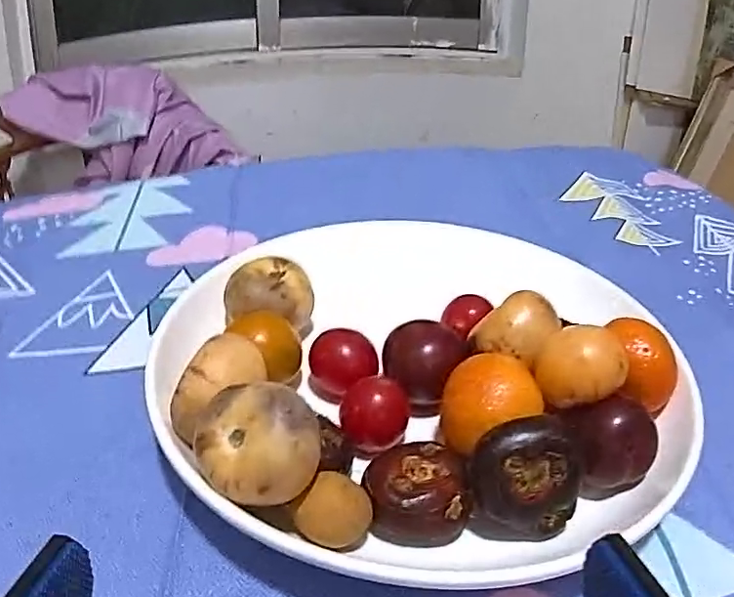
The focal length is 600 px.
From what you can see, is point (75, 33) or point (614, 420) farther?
point (75, 33)

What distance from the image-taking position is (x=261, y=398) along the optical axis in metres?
0.190

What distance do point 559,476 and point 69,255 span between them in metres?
0.375

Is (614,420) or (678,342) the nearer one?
(614,420)

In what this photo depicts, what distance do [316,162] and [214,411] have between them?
38.4 centimetres

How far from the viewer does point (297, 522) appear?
19.3 cm

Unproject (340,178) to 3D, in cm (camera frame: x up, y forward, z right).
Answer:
(10.5, 51.5, -2.3)

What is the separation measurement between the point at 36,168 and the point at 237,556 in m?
1.257

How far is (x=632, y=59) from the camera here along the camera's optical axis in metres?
1.338

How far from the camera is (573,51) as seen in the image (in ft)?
4.384

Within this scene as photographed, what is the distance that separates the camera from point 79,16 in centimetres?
121.5

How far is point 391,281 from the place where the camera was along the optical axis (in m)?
0.360

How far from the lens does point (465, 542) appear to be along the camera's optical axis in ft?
0.679

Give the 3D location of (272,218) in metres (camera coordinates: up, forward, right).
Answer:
(0.062, 0.452, -0.071)

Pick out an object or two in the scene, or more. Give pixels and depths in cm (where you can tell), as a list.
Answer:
- round white ceramic plate [539, 258]: 35.6 cm
- mixed fruits [425, 406]

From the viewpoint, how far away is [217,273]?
0.313 meters

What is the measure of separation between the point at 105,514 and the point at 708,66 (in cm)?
165.6

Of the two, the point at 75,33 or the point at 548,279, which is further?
the point at 75,33
